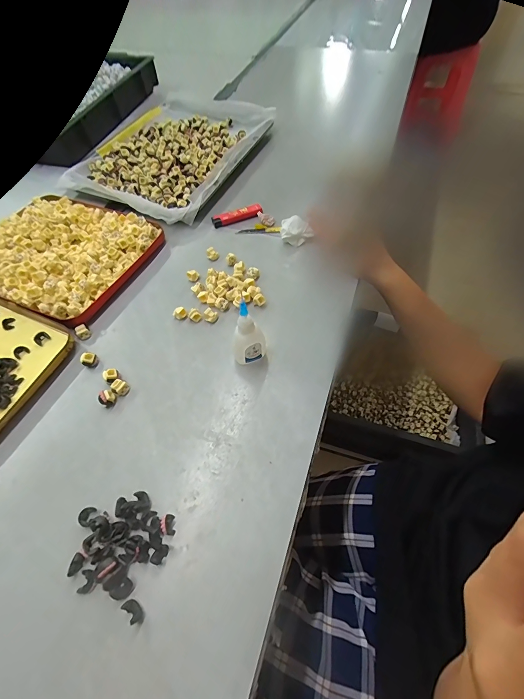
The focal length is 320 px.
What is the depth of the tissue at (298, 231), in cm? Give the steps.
Edge pixels: (283, 219), (300, 246)
Real size ≈ 4.5 cm
Size in the image = √((300 - 283)² + (246 - 219)²) = 32 px
Distance = focal length · real size / size in the image = 320 · 4.5 / 32 = 45.0 cm
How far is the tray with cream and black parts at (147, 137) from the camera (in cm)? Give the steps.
Edge pixels: (60, 185), (274, 109)
Real size ≈ 41.7 cm
Size in the image = √((274 - 60)² + (185 - 109)²) = 227 px
Distance = focal length · real size / size in the image = 320 · 41.7 / 227 = 58.8 cm
